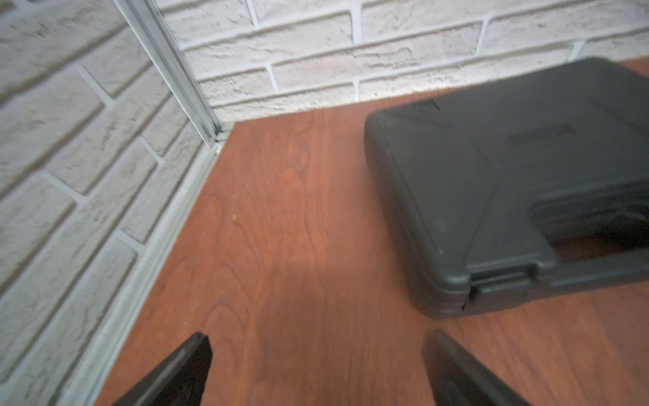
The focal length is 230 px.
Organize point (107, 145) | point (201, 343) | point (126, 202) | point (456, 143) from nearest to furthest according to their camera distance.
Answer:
1. point (201, 343)
2. point (456, 143)
3. point (107, 145)
4. point (126, 202)

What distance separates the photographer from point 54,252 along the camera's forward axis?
0.23m

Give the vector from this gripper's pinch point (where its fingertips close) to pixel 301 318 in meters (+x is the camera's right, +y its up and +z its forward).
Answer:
(-0.016, -0.037, 0.098)

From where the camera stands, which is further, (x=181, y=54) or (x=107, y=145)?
(x=181, y=54)

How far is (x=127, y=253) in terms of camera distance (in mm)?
302

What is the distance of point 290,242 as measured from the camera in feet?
0.79

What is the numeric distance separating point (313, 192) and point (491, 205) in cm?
17.8

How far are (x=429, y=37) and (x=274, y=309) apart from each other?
0.42 meters

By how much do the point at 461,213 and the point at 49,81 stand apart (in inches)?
15.67

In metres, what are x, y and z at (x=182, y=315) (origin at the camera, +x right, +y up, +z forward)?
(-0.133, -0.097, 0.219)

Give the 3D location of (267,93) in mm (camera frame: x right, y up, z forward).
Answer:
(-96, 197, 418)

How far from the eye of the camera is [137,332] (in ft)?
0.71

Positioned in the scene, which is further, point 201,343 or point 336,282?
point 336,282

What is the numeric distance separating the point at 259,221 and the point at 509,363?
0.803 feet

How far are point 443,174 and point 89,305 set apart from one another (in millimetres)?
386

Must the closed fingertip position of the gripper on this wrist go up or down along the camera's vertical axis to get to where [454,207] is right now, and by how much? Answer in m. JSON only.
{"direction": "up", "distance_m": 0.050}

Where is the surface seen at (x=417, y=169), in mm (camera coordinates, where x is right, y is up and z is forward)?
(75, 28, 175)

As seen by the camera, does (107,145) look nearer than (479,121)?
No

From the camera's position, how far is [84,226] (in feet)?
0.84

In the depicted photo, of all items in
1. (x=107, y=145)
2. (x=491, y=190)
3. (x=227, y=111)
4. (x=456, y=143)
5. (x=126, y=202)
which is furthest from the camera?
(x=227, y=111)

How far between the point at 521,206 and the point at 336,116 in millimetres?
284

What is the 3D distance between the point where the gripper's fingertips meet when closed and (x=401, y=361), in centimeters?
10.1

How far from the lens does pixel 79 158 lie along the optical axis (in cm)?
25.4

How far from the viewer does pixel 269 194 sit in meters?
0.29

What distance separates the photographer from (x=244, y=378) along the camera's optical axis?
0.17 metres

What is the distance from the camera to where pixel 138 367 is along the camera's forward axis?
0.647 ft

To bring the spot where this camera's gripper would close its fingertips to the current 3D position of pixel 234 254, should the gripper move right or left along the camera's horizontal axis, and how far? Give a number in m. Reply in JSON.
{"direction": "left", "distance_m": 0.093}
